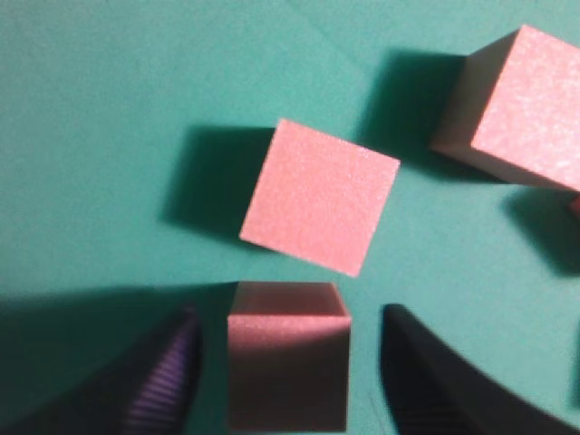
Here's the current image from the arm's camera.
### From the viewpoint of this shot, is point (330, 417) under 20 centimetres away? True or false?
true

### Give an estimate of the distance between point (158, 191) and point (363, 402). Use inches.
3.6 inches

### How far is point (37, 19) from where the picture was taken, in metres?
0.129 metres

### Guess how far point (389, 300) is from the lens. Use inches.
5.5 inches

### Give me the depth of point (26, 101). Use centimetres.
13.0 centimetres

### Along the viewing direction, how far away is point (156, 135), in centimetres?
13.2 centimetres

